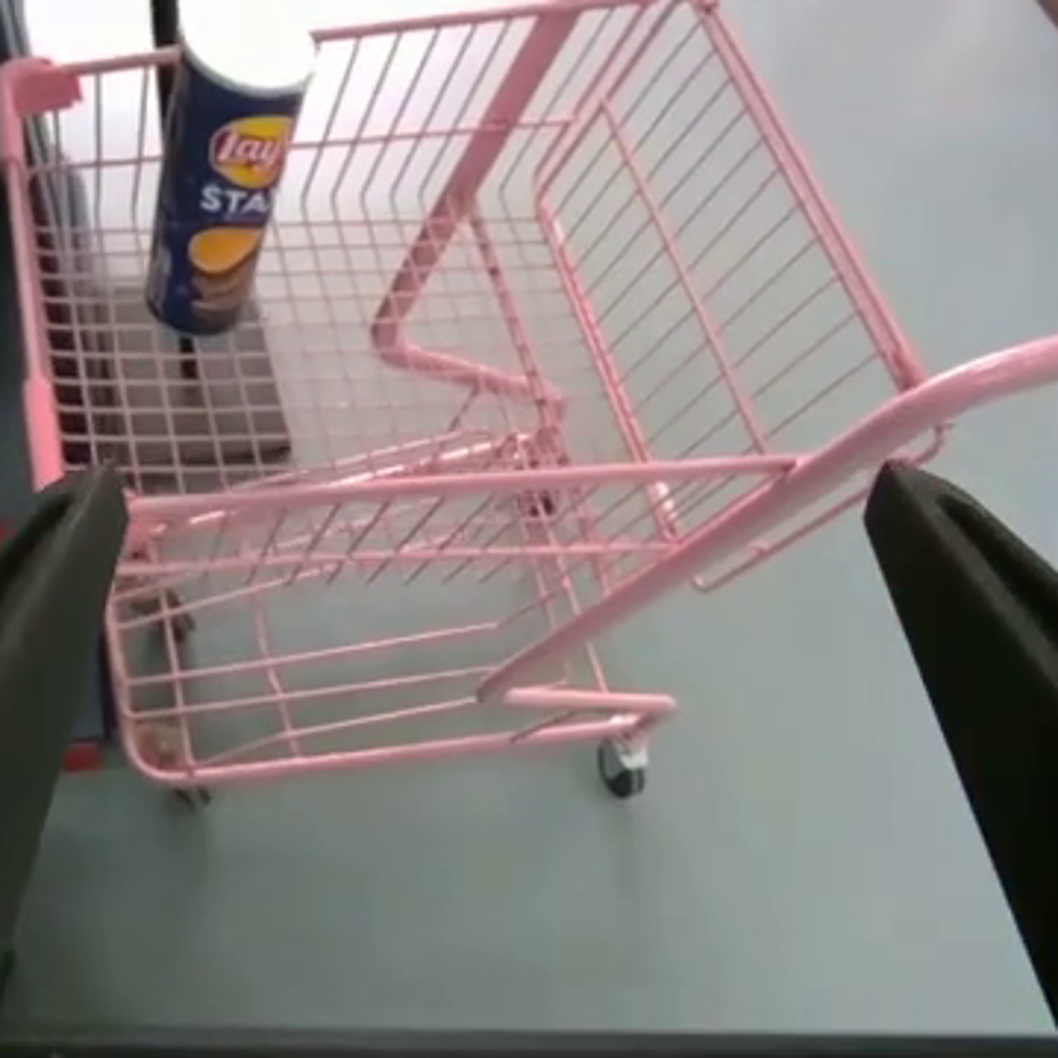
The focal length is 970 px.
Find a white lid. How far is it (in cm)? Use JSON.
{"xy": [260, 69], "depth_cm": 47.4}
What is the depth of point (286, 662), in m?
1.161
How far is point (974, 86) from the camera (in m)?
2.015
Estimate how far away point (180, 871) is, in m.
1.046
